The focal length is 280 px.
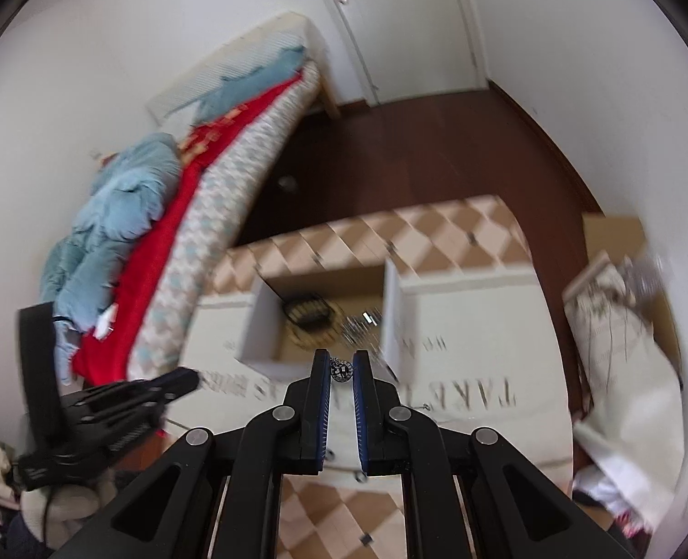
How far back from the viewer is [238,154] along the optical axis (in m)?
0.85

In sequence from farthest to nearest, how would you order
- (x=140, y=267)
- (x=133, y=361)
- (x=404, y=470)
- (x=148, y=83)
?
(x=148, y=83) → (x=140, y=267) → (x=133, y=361) → (x=404, y=470)

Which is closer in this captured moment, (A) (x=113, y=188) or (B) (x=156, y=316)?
(B) (x=156, y=316)

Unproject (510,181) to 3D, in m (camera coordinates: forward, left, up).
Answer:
(0.994, -0.708, 0.420)

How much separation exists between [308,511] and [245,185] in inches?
32.34

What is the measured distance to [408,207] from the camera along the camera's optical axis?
1.10 meters

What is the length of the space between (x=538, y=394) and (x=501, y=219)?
0.26 meters

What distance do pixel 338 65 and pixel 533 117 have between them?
1.35 meters

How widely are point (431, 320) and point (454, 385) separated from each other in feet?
0.28

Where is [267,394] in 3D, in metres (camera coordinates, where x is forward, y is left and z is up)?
(0.345, 0.103, -0.154)

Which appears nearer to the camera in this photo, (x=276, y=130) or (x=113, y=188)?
(x=113, y=188)

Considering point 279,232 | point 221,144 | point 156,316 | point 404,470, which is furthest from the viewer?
point 279,232

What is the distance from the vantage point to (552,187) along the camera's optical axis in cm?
90.1

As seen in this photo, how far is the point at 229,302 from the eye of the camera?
47.2 centimetres

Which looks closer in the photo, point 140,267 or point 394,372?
point 394,372

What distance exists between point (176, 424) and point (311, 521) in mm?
277

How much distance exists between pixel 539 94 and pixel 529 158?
1.165 ft

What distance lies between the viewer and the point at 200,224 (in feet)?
2.18

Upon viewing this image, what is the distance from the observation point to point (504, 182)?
100.3 centimetres

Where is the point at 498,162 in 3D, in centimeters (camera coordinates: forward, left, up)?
(108.3, -71.5, 54.7)

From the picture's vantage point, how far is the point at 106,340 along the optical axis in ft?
1.59

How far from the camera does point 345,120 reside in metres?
1.82

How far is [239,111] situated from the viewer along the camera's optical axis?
130.5 cm
